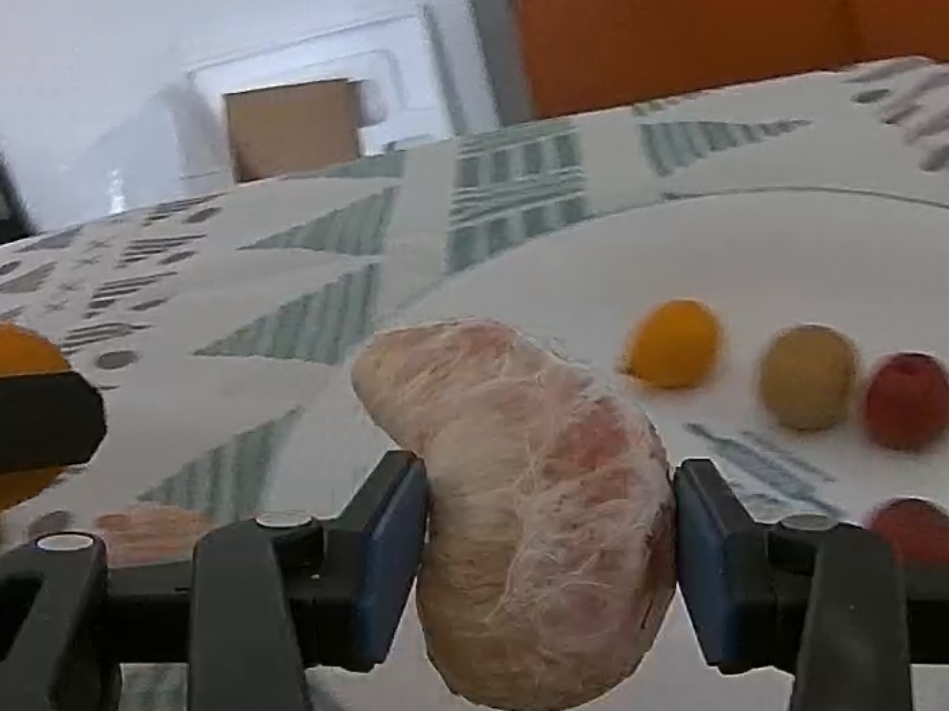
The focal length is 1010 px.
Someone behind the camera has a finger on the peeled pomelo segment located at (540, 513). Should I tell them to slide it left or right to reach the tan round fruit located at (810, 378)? right
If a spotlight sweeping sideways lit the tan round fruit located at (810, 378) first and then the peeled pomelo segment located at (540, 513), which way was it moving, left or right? left
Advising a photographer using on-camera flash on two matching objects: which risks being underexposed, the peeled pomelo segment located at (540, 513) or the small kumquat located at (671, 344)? the small kumquat
